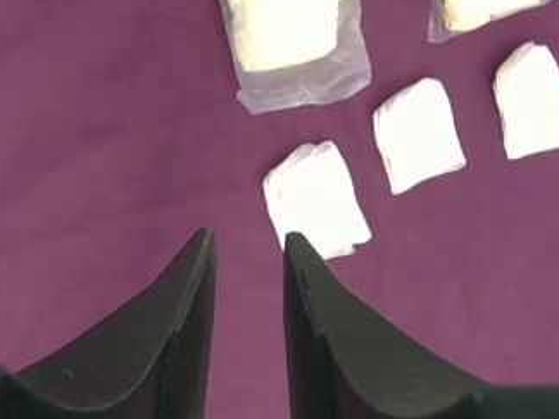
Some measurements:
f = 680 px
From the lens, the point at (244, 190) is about 43 cm away.
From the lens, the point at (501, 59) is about 48 cm away.
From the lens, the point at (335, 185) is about 44 cm away.
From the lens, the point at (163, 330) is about 9 cm away.
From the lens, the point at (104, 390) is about 7 cm away.
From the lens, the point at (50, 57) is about 36 cm away.
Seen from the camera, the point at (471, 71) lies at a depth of 48 cm.
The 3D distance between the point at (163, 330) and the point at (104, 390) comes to 2 cm.
